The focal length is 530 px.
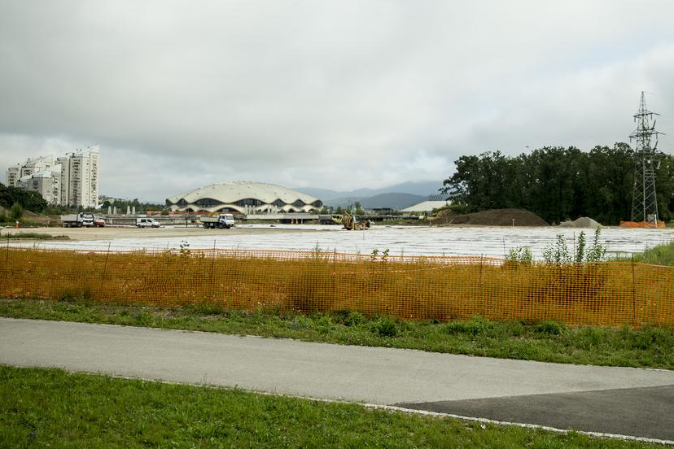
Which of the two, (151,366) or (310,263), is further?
(310,263)

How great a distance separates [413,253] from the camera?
2945 cm

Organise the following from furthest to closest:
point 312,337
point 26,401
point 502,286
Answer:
point 502,286, point 312,337, point 26,401

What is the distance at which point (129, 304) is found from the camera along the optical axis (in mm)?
12293

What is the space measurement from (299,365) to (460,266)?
5267 mm

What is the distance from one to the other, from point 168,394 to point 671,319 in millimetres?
8846

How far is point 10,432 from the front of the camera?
4.68m

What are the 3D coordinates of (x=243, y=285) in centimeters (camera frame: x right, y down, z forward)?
(-210, 137, 1201)

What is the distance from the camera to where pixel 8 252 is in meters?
14.3

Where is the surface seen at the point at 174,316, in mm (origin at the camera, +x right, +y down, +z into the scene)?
(-3399, 1924, 11156)

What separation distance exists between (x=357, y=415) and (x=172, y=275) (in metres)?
8.36

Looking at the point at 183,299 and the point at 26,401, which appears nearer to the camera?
the point at 26,401

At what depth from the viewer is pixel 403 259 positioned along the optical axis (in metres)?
12.3

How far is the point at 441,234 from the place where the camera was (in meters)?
56.3

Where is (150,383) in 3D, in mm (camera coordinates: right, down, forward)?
(-2228, 1910, 6364)

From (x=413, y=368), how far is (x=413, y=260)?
455 centimetres

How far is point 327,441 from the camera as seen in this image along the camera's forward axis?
4.77 meters

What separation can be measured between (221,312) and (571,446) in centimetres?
815

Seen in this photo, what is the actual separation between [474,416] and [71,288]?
35.4 feet

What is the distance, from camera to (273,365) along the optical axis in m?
7.47

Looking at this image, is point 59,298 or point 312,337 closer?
point 312,337

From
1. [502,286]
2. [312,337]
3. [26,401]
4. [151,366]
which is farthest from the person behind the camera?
[502,286]

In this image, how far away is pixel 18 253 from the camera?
14240 millimetres
